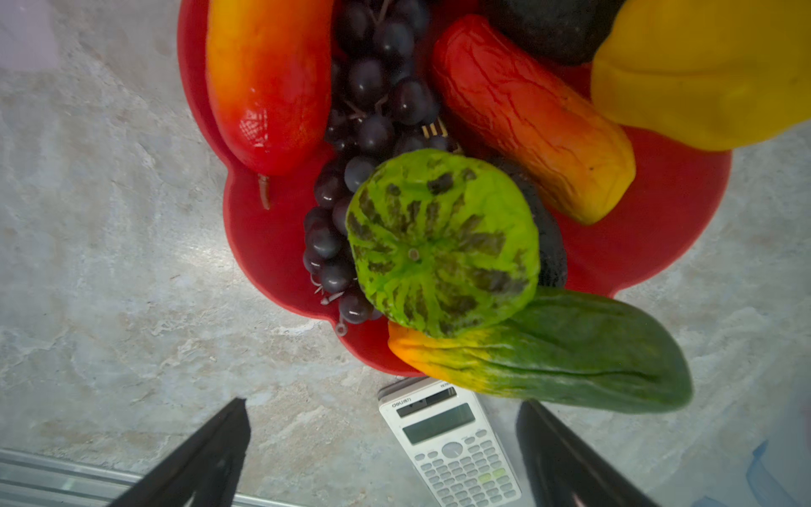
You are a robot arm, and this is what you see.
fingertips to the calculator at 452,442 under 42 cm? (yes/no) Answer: yes
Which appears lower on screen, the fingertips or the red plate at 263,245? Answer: the fingertips
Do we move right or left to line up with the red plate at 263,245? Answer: left
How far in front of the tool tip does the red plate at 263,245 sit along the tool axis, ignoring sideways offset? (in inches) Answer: roughly 3.0 in
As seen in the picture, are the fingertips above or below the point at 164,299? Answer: below
